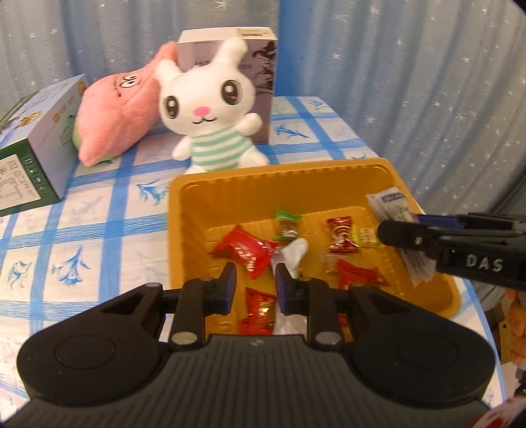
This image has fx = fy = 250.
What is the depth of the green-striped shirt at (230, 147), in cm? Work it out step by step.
Actual size ~ 7.8 cm
Edges: (192, 157), (251, 142)
Apparent size = sqrt((251 - 192)**2 + (157 - 142)**2) = 61 px
Distance from the camera = focal length * actual size / apparent size = 250 * 7.8 / 61 = 32.0 cm
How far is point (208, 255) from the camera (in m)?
0.264
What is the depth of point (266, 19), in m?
0.400
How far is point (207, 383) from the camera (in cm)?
4.5
